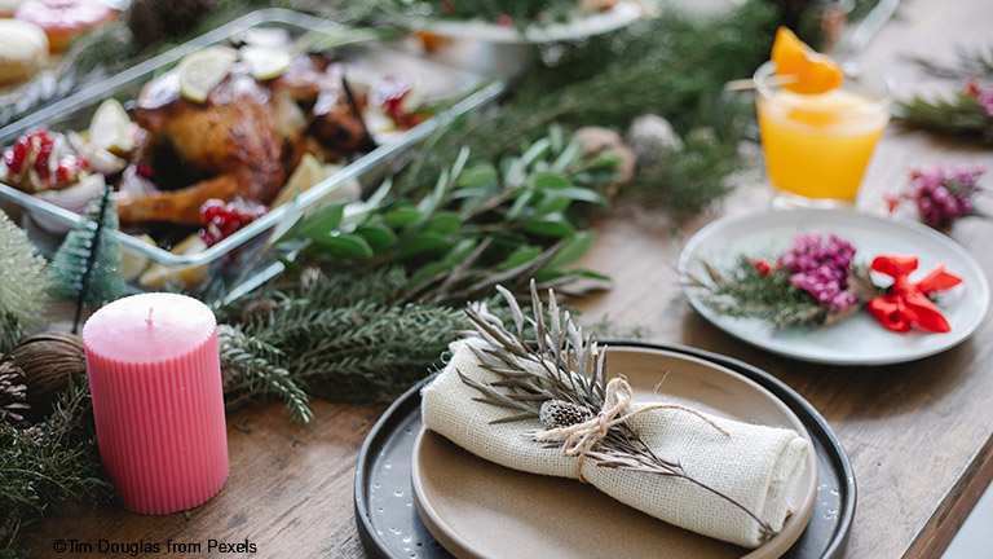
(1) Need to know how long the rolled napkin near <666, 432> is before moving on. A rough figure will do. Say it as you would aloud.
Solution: Nineteen centimetres
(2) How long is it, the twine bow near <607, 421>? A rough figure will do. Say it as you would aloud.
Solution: Eight centimetres
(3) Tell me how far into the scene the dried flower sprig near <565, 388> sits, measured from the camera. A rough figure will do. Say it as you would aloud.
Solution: Seventy-five centimetres
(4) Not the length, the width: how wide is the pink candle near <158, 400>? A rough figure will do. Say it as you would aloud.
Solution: Seven centimetres
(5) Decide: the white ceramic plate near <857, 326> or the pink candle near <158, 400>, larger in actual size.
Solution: The white ceramic plate
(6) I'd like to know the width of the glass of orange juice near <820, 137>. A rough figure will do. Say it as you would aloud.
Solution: Eleven centimetres
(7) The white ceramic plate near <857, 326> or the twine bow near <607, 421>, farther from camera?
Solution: The white ceramic plate
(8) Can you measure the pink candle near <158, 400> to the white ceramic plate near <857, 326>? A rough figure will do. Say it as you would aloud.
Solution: Forty-four centimetres
